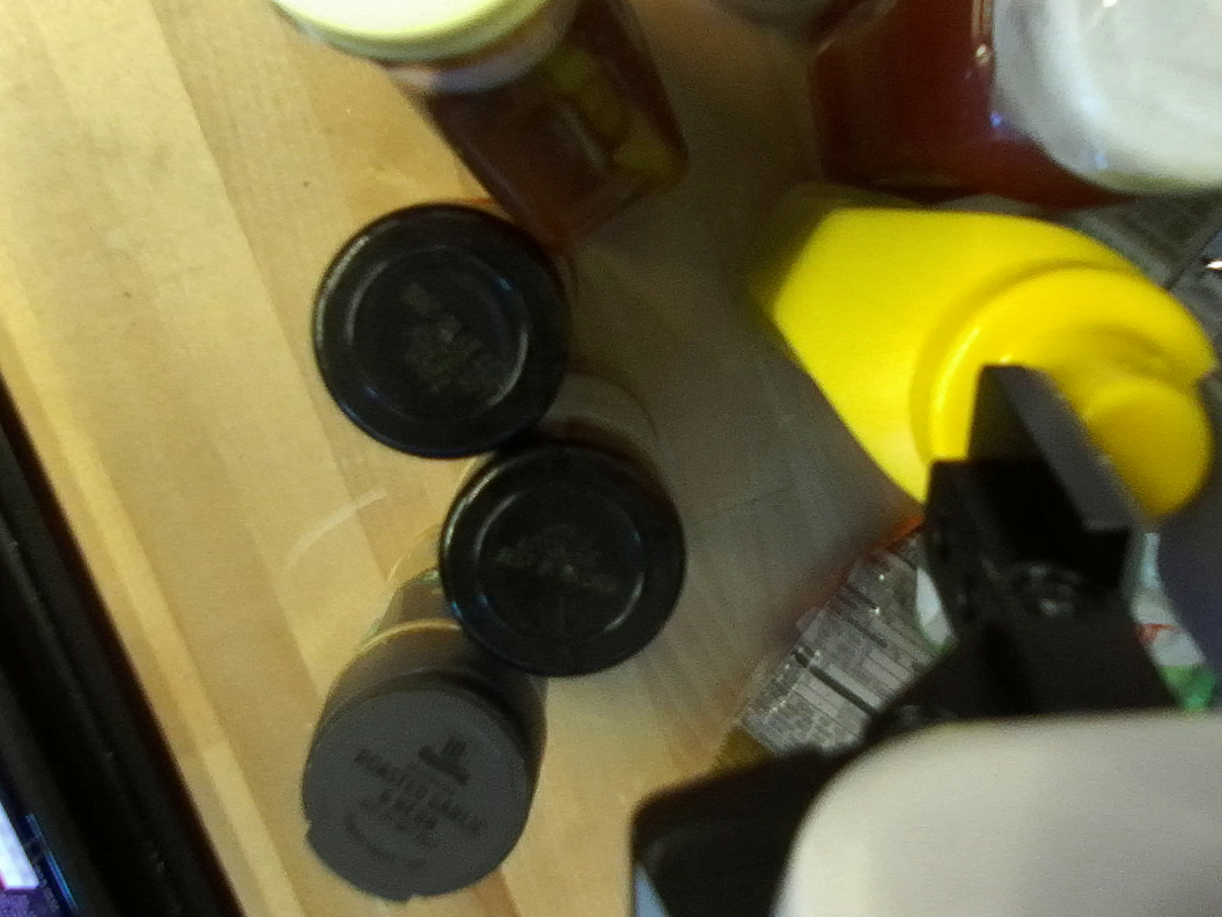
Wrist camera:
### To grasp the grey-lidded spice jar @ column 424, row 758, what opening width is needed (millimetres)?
approximately 42 millimetres

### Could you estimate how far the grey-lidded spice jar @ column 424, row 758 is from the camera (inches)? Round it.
approximately 9 inches

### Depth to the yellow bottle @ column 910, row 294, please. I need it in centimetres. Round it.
approximately 19 centimetres

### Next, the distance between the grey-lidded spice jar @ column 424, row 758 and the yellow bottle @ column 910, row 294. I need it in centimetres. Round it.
approximately 12 centimetres

